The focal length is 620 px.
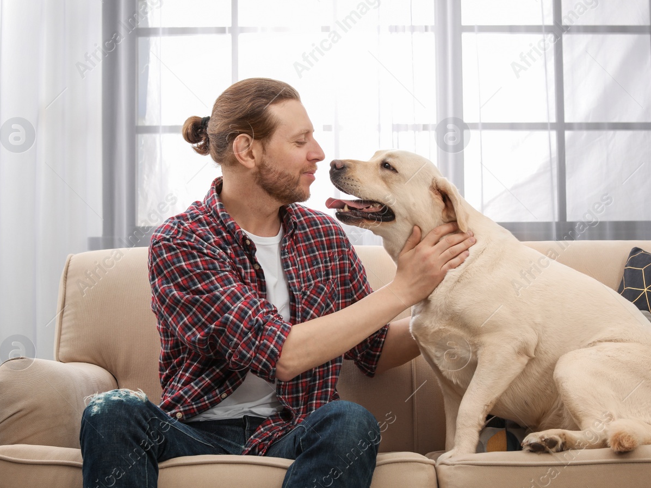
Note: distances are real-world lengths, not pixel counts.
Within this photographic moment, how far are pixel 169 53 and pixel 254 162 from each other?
1461 millimetres

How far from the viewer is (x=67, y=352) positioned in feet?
6.56

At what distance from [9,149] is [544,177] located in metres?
2.42

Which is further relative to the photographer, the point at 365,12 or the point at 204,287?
the point at 365,12

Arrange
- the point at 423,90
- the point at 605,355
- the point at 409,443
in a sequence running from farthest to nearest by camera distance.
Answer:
the point at 423,90, the point at 409,443, the point at 605,355

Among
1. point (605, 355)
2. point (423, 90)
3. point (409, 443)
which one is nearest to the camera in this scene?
point (605, 355)

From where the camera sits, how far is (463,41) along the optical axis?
286 centimetres

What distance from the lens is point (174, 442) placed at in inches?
55.4

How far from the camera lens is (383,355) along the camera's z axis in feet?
6.03

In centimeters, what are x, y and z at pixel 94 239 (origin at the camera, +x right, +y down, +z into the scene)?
(-104, -2, 281)

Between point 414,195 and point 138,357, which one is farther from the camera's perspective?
point 138,357

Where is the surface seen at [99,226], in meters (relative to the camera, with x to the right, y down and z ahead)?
(-1.02, -0.08, 2.82)

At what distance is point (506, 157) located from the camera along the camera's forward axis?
2.83 m

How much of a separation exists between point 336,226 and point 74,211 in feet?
4.99

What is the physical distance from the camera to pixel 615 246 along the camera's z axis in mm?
2120

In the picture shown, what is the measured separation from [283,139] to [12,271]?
170cm

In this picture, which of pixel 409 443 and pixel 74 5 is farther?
pixel 74 5

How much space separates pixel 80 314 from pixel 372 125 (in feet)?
4.84

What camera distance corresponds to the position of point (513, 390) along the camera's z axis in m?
1.56

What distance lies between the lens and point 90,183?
284 cm

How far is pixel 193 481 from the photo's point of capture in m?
1.33

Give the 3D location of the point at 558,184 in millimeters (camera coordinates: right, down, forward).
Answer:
(1079, -275, 2818)

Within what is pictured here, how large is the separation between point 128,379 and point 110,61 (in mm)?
1581
